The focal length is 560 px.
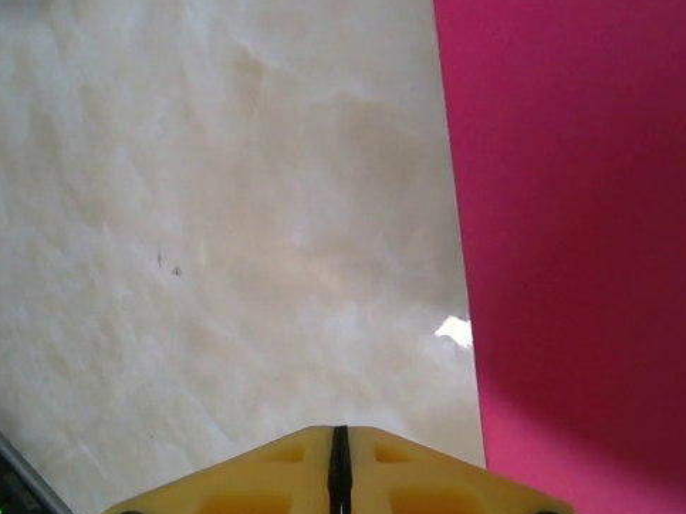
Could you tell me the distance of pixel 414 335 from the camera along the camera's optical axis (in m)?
0.124

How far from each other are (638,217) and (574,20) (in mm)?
32

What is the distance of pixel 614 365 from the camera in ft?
0.311

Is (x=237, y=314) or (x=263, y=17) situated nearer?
(x=263, y=17)

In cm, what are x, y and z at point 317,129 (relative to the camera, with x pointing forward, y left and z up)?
(12.7, 0.6, 2.9)

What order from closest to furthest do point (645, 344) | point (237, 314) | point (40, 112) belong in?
1. point (645, 344)
2. point (237, 314)
3. point (40, 112)

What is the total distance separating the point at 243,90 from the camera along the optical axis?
13.9 cm

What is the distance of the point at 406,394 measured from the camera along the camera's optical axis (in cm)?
12.9

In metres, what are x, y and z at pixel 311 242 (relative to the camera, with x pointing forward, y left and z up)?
(0.137, 0.008, 0.004)

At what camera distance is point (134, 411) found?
22.7 centimetres

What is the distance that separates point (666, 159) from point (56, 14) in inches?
7.76

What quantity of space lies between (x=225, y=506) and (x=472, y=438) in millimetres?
66

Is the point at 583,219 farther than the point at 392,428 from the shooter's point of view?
No

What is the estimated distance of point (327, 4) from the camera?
0.116m

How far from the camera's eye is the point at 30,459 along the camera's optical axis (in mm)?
340

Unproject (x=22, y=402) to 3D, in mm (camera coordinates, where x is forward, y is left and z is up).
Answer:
(323, 186, -84)

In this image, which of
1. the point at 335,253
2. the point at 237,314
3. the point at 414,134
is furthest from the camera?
the point at 237,314

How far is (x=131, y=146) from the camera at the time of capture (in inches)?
7.08

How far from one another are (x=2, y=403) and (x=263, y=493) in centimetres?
35.2

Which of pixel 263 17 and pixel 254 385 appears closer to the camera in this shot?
pixel 263 17

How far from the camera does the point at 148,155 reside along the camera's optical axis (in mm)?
174

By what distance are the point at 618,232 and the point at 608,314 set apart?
0.014 metres
